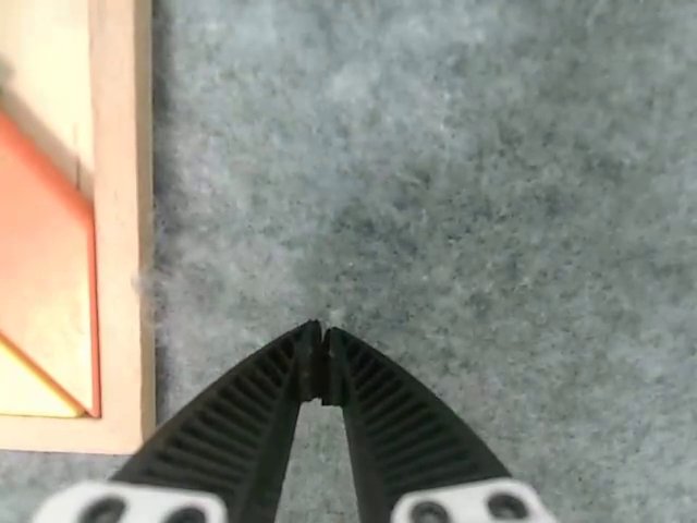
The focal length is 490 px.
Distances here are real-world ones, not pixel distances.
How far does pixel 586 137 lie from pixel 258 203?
8.1 centimetres

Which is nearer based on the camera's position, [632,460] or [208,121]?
[208,121]

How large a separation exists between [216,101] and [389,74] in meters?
0.041

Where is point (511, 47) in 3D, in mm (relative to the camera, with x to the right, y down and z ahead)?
(35, -49, 114)

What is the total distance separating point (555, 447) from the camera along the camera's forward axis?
0.138 meters

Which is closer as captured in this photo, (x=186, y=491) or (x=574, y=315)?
(x=186, y=491)

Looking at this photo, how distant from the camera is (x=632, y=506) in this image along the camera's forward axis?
143mm

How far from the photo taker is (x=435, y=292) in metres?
0.126

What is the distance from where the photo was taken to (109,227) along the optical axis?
0.364 ft

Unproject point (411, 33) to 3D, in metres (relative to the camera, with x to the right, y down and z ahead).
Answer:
(0.012, -0.052, 0.112)

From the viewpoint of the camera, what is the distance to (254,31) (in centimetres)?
11.1

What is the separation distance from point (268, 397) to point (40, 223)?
6.4 centimetres

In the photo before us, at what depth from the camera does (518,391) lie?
0.133 metres

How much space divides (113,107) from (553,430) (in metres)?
0.136

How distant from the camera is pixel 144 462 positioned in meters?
0.081

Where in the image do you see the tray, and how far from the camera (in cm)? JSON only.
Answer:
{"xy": [121, 218], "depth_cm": 11.1}

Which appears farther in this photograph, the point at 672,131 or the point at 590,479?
the point at 590,479

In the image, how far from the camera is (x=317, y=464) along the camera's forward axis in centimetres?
13.3
